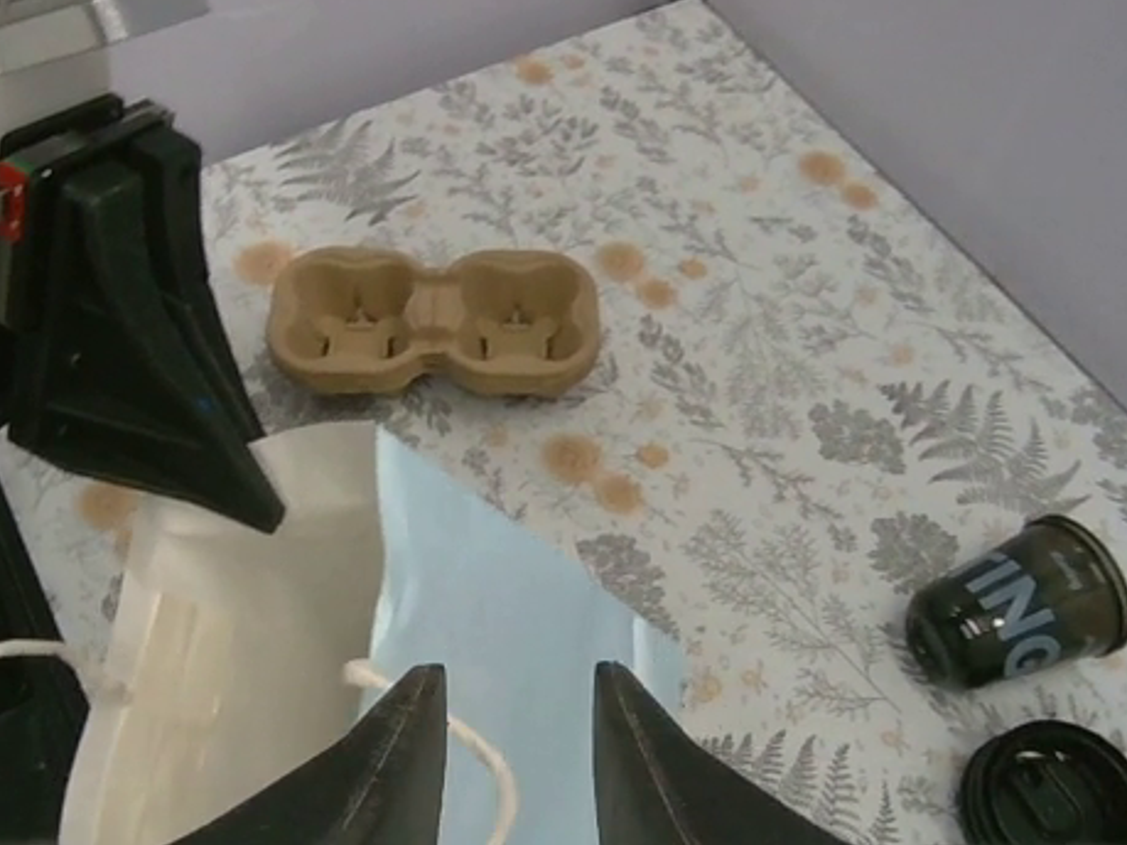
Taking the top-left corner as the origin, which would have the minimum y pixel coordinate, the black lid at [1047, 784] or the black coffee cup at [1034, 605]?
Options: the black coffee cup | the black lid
the black coffee cup
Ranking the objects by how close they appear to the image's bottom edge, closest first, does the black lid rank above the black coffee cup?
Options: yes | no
yes
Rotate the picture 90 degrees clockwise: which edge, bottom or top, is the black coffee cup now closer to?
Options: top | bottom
bottom
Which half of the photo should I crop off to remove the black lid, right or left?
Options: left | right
right
